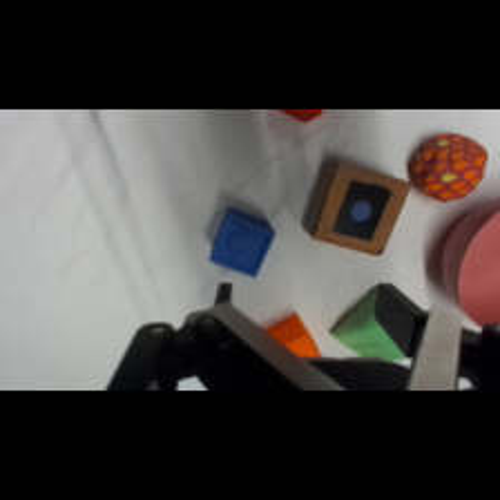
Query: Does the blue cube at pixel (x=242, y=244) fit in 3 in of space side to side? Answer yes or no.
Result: yes
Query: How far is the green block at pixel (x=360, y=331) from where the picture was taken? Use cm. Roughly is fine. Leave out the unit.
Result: 34
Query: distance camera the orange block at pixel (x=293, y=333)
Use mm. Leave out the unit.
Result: 340
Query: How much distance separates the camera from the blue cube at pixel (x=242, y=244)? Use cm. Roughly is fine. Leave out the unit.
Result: 29
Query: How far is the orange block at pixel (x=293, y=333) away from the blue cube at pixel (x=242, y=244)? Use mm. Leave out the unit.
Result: 137
